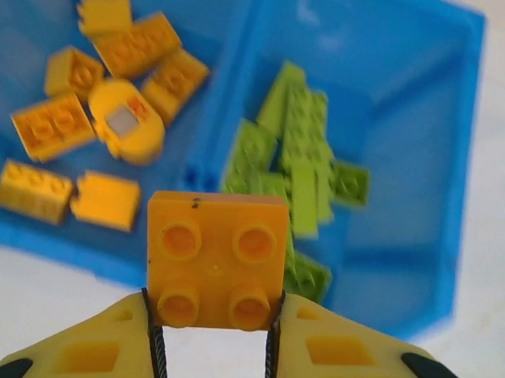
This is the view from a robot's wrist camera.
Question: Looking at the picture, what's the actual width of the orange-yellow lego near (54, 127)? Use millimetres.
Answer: 47

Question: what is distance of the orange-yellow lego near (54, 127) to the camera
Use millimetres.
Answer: 263

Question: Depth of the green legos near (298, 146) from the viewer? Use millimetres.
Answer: 276

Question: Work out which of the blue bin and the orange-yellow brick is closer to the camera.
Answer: orange-yellow brick

